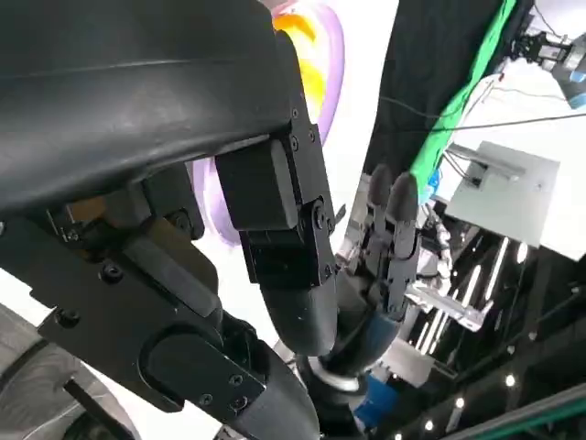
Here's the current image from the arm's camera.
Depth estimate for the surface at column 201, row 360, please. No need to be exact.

73 millimetres

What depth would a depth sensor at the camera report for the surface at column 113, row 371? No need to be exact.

70 millimetres

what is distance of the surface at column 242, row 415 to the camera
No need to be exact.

79 millimetres

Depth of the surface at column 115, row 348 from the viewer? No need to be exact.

69 millimetres

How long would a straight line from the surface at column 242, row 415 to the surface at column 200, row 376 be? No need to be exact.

15 millimetres

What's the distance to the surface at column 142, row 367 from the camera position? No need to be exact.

71 millimetres

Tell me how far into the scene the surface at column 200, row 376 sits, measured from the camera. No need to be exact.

74 millimetres

